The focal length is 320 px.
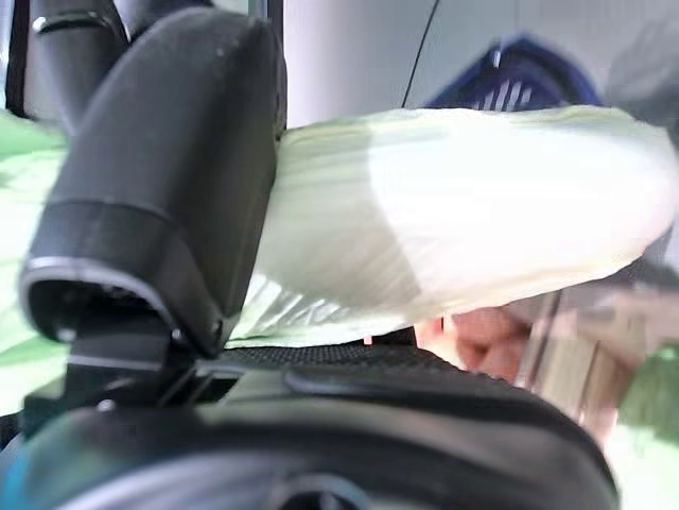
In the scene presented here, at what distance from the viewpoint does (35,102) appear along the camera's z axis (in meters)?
0.28

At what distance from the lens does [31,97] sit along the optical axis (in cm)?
27.8

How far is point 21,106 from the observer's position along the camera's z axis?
0.905 feet

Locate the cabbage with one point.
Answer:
[456, 214]
